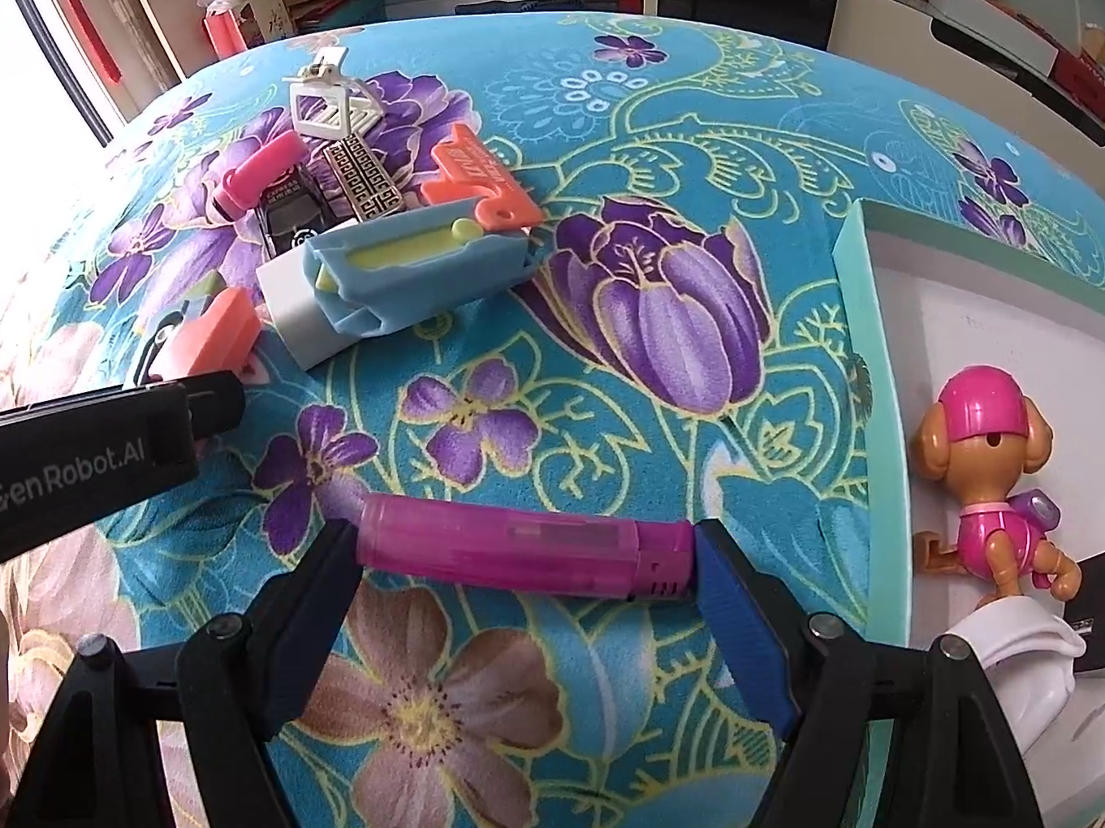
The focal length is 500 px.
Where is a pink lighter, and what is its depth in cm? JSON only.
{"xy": [502, 548], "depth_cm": 10.9}
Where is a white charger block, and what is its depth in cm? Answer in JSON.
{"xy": [299, 317], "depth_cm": 14.7}
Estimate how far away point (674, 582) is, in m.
0.11
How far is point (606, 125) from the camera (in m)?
0.21
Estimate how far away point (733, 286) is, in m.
0.16
